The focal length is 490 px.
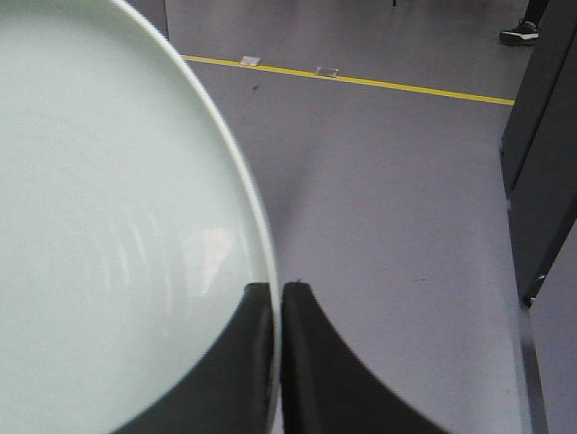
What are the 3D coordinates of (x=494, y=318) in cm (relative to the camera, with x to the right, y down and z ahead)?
(58.2, 28.6, 143.2)

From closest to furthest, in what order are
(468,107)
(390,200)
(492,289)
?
(492,289) → (390,200) → (468,107)

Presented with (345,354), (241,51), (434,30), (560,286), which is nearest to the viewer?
(345,354)

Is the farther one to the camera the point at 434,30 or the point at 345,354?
the point at 434,30

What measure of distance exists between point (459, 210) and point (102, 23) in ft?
5.854

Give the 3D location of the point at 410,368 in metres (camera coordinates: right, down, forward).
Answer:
(0.313, 0.389, 1.302)

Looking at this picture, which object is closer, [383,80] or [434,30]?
[383,80]

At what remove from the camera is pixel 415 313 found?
1435 millimetres

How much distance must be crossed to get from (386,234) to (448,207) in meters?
0.288

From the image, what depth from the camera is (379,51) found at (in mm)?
2873

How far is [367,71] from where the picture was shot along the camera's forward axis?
2.668 meters

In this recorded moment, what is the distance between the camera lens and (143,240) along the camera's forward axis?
0.476ft

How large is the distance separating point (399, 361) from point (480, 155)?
110.1cm

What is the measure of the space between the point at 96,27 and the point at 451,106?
244.1cm

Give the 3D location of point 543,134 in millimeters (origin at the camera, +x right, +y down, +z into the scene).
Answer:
(779, -253, 1526)

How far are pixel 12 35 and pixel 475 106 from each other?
2490 millimetres

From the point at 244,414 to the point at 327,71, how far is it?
2724mm

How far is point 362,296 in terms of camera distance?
1.476 meters

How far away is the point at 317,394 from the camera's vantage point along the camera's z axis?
7.3cm

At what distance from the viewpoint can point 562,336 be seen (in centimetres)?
110.3

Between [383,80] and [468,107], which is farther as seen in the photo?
[383,80]

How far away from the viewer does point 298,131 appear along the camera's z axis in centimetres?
218.2

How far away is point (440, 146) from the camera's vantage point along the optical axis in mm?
2109
